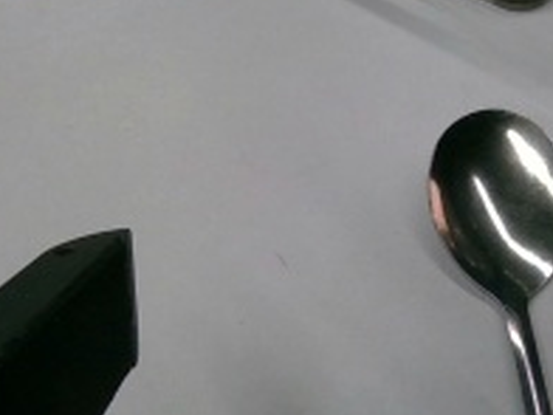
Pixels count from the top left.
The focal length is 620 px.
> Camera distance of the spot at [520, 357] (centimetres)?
13.3 cm.
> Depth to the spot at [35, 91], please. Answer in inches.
9.6 in.
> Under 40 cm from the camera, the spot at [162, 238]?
Yes.
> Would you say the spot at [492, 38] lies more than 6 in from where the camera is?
Yes.
